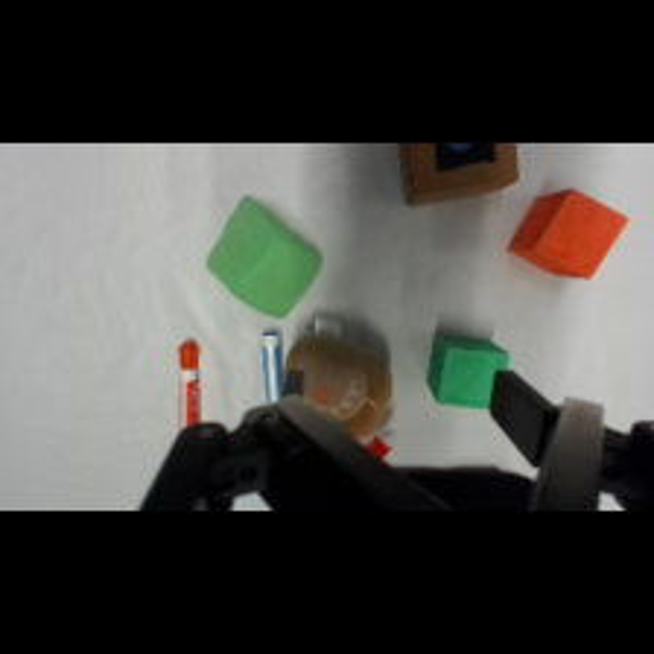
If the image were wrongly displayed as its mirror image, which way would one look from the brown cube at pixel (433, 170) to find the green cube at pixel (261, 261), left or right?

right

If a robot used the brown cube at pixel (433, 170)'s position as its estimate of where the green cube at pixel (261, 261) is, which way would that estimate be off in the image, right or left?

right

